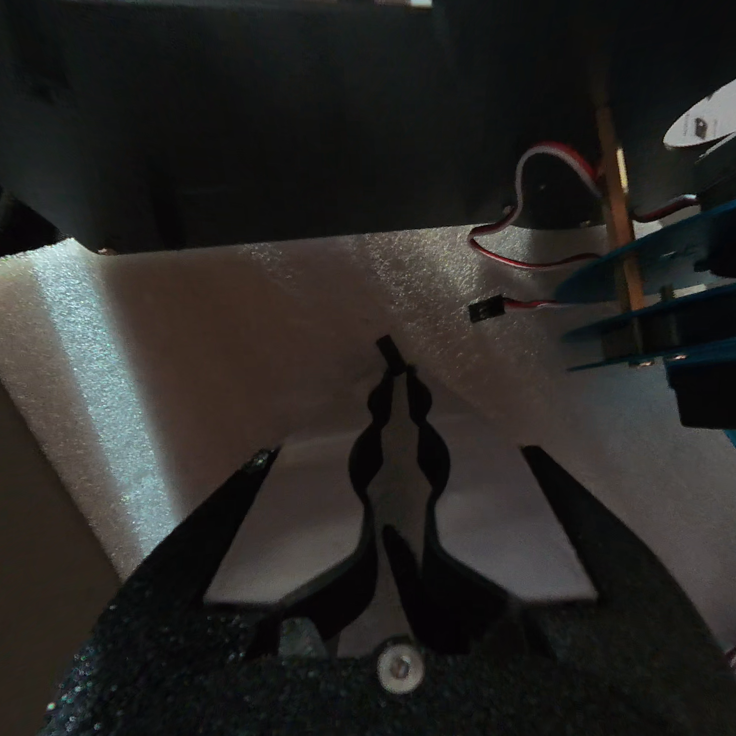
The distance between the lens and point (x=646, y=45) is 94 mm.
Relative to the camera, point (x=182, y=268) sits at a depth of 158 mm.
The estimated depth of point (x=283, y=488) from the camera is 84 mm.
